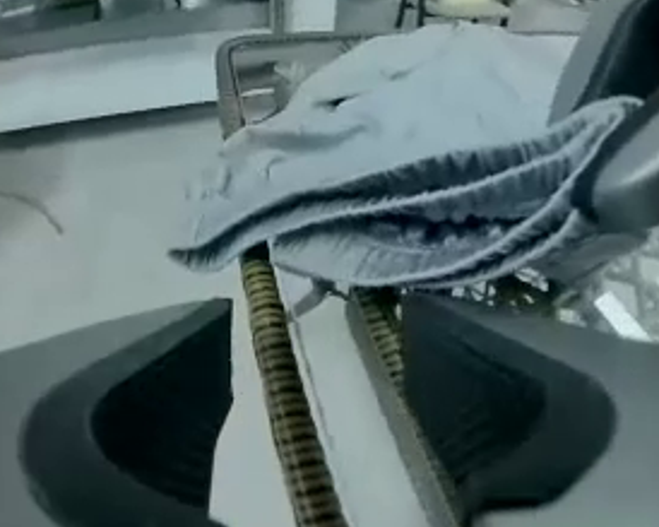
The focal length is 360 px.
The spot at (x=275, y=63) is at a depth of 30.9 centimetres.
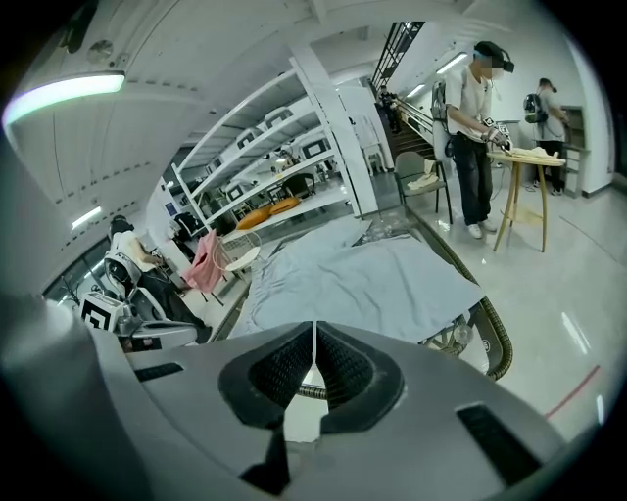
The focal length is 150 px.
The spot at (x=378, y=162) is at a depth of 332.2 centimetres.
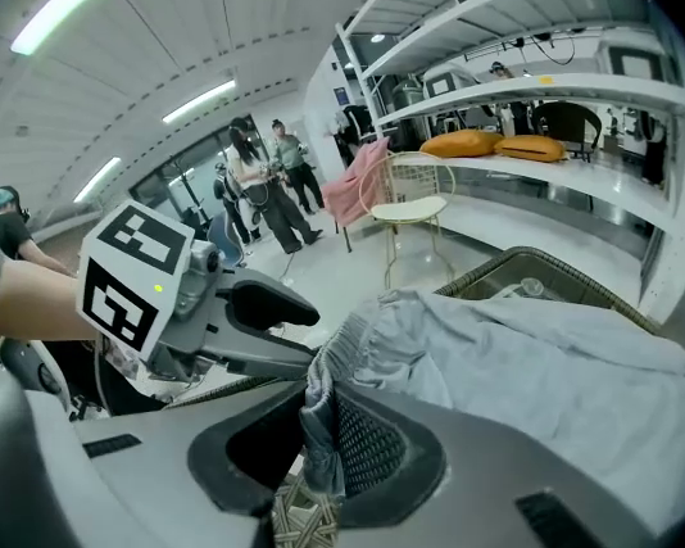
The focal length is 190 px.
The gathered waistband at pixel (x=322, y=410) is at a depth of 8.2 centimetres.
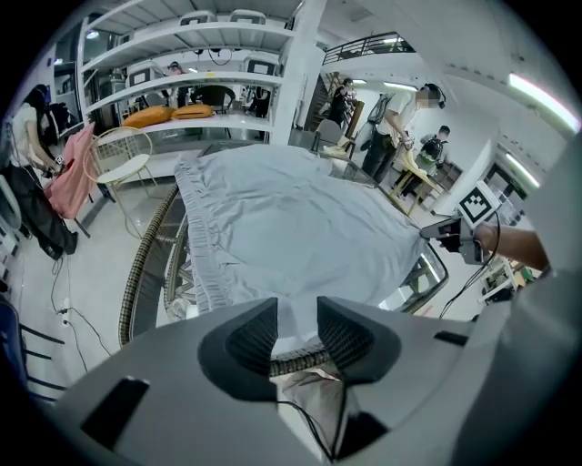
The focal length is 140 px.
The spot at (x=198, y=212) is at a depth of 18.2 centimetres.
